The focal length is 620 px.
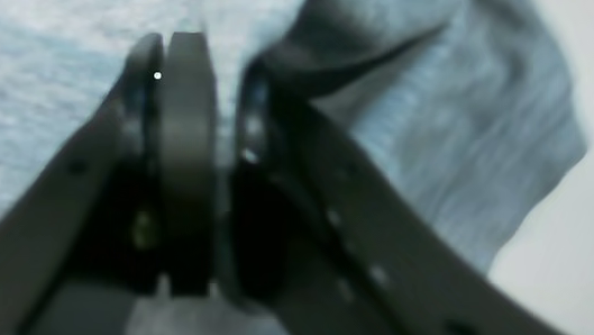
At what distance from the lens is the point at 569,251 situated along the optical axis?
217mm

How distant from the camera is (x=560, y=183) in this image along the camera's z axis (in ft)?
0.70

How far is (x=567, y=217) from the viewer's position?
8.48 inches

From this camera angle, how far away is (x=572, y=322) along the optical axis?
0.22 meters

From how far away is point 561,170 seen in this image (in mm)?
213

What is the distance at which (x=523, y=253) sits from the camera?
0.708 feet

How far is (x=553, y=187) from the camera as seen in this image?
21.4 cm

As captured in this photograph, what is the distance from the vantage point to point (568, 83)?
0.688 ft
